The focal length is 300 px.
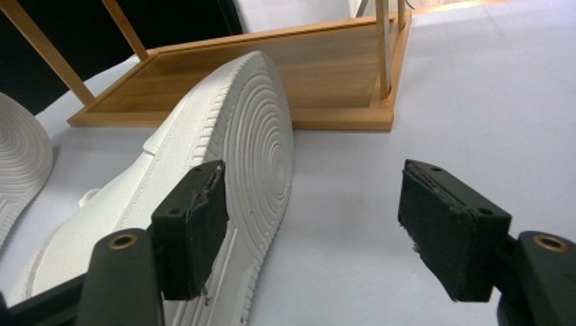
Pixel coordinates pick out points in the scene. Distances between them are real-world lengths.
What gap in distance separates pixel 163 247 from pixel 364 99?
250mm

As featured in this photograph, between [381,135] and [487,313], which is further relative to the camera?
[381,135]

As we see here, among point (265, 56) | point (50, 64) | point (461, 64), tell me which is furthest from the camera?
point (50, 64)

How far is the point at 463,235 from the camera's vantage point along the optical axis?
0.219 ft

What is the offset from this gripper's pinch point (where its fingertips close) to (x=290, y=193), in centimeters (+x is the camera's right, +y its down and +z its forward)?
(-0.7, 1.8, 11.8)

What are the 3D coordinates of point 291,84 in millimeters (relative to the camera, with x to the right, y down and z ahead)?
(4, -90, 341)

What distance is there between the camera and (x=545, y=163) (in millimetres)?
190

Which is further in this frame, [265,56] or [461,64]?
[461,64]

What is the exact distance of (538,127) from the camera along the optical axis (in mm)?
211

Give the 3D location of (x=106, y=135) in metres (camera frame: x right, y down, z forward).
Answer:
(-0.242, -0.037, 0.392)

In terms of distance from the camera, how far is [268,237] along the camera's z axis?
0.19 metres

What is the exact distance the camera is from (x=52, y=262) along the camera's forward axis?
5.01 inches

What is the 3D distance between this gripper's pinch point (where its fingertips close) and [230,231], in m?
0.06

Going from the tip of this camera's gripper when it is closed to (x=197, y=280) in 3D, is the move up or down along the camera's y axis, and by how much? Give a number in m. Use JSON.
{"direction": "down", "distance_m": 0.022}

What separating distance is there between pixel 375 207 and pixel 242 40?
1.256ft

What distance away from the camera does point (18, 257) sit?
0.27 meters

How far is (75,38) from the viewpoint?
46.03 inches

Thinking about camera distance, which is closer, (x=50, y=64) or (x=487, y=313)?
(x=487, y=313)

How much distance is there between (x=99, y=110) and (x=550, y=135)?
53.1 cm

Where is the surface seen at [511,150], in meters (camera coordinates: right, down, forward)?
(0.156, -0.009, 0.204)

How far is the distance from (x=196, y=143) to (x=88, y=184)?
0.848ft

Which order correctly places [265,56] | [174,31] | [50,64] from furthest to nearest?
[174,31]
[50,64]
[265,56]

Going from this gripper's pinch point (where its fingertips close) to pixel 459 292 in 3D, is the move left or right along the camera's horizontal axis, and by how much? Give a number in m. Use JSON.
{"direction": "right", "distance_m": 0.032}

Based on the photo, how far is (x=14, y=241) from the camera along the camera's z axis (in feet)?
0.95

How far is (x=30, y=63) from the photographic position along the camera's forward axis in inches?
41.59

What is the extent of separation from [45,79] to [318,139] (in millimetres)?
1268

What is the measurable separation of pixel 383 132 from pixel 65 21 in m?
1.39
